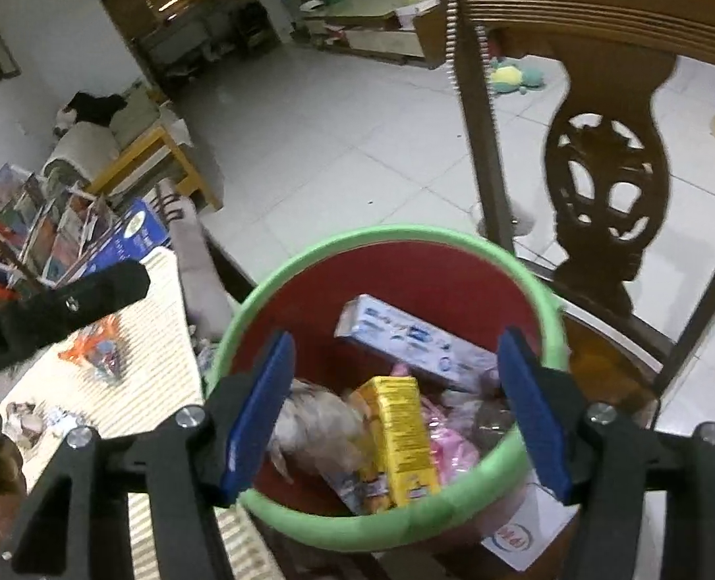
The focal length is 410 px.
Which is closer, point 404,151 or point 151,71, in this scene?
point 404,151

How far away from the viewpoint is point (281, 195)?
200.2cm

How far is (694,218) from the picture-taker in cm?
95.8

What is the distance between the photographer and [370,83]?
2.428 m

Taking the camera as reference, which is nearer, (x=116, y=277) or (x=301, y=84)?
(x=116, y=277)

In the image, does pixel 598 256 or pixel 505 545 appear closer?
pixel 505 545

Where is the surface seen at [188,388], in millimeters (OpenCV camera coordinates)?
(-169, 102, 374)

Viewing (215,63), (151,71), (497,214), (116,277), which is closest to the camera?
(116,277)

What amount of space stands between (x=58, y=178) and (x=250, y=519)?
210.3 centimetres

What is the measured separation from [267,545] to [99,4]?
13.270ft

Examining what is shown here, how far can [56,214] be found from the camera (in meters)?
1.446

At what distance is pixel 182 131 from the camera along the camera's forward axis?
2309 millimetres

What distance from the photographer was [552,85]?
1.644 metres

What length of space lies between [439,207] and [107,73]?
332.2cm

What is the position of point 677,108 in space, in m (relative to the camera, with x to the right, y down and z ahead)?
(1.372, -0.738, 1.210)

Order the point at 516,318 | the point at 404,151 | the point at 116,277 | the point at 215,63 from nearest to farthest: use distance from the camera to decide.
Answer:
the point at 116,277, the point at 516,318, the point at 404,151, the point at 215,63

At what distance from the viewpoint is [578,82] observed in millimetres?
322

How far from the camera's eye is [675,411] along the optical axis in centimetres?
72.3

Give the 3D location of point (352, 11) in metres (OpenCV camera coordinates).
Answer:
(-0.080, -2.084, 2.547)

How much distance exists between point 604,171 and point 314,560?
1.478ft

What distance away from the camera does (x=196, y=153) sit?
295.2 centimetres

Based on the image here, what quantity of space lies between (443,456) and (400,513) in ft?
0.493

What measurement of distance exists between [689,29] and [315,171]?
75.61 inches
